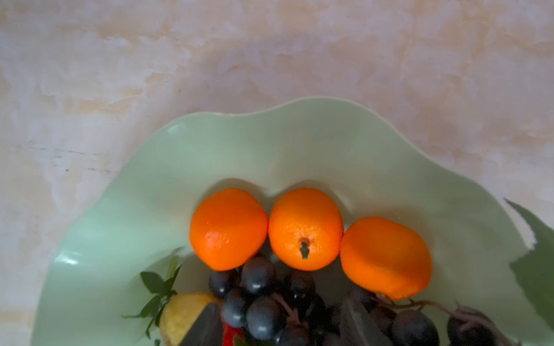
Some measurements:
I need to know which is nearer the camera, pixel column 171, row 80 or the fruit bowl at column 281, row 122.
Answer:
The fruit bowl at column 281, row 122.
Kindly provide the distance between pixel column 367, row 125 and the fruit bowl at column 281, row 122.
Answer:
3.8 cm.
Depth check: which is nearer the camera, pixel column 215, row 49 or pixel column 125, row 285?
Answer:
Pixel column 125, row 285.
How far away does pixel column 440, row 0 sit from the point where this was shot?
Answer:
17.4 cm.
